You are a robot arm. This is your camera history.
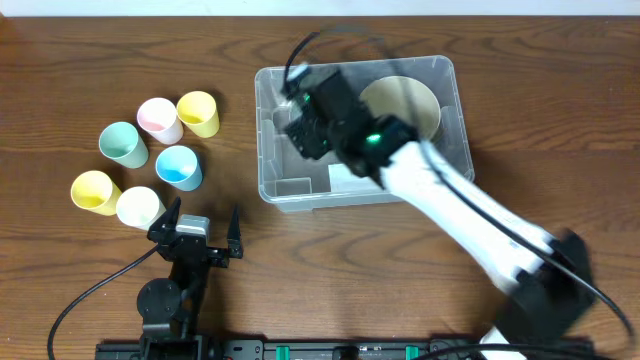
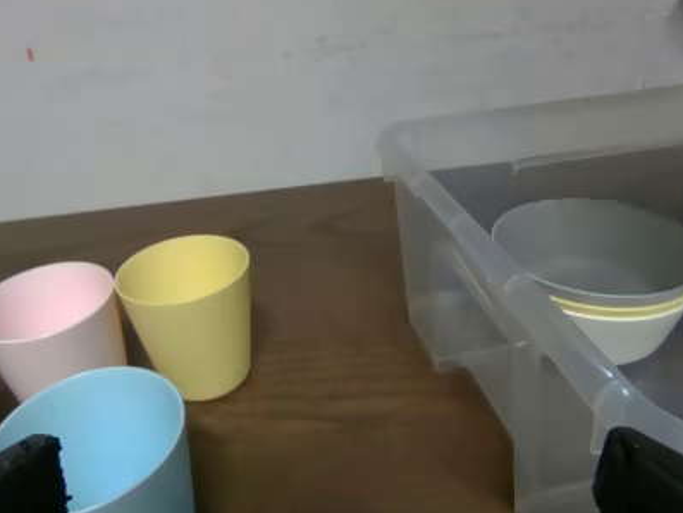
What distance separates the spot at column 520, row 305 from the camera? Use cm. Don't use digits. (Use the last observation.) nineteen centimetres
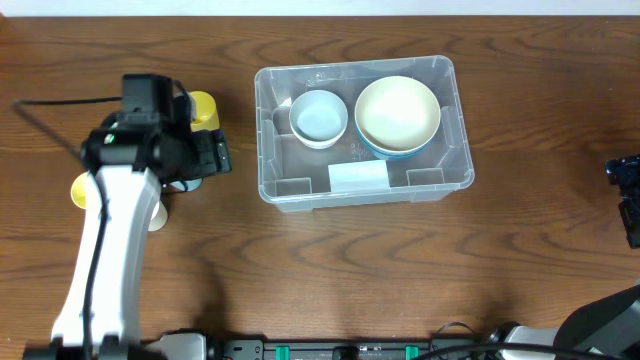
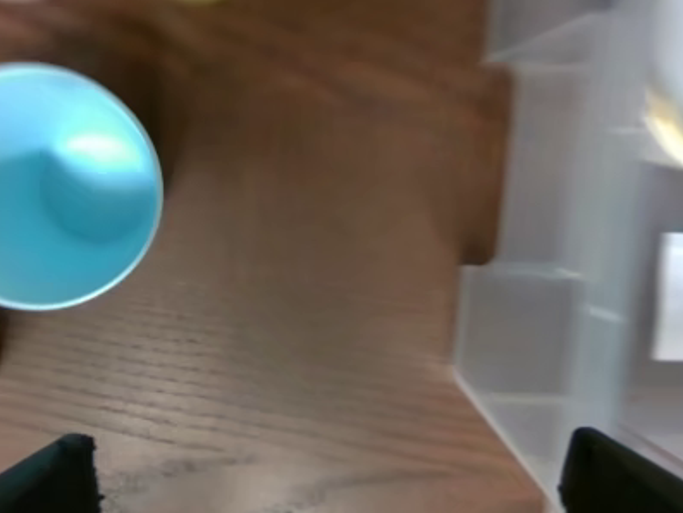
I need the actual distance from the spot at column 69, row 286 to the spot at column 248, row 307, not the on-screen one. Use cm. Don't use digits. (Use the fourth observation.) ten centimetres
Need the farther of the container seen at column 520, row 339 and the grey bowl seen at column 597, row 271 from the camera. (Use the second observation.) the grey bowl
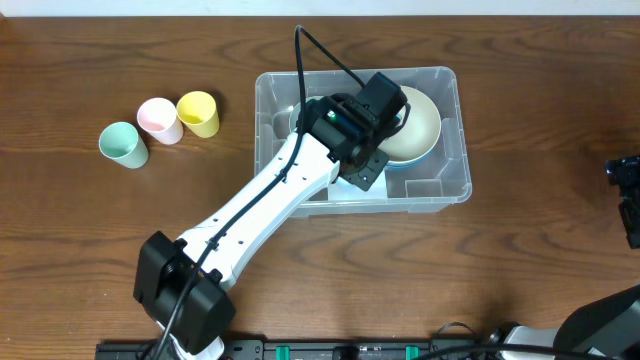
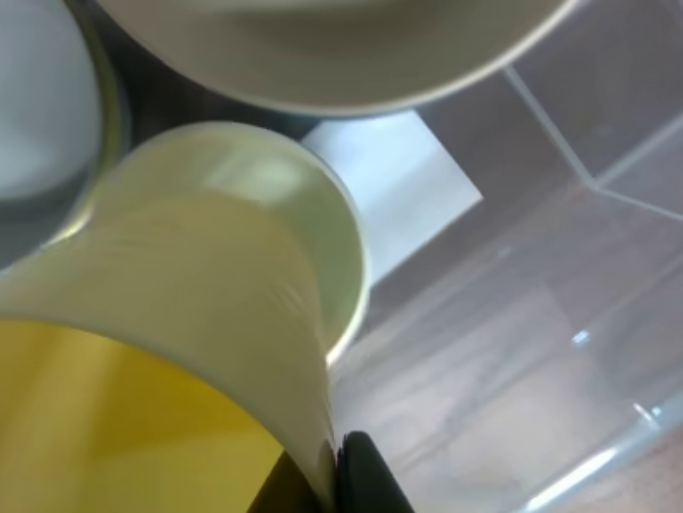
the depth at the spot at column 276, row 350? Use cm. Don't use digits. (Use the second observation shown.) thirty-eight centimetres
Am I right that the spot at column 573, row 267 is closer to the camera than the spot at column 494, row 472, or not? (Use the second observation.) no
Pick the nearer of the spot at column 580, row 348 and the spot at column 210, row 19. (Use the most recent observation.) the spot at column 210, row 19
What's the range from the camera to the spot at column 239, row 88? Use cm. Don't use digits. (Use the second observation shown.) fifty-six centimetres
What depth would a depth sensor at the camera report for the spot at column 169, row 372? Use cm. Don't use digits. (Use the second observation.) thirty-two centimetres
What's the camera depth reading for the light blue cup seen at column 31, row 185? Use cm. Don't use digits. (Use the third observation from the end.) twenty-three centimetres
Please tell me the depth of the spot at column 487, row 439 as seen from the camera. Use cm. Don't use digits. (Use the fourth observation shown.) thirty centimetres
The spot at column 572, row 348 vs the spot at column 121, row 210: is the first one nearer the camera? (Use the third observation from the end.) no
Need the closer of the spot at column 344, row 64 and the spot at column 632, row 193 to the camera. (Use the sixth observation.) the spot at column 344, row 64
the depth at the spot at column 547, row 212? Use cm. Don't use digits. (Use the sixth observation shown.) twenty-six centimetres
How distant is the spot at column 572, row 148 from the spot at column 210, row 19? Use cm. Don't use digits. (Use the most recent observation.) seventeen centimetres
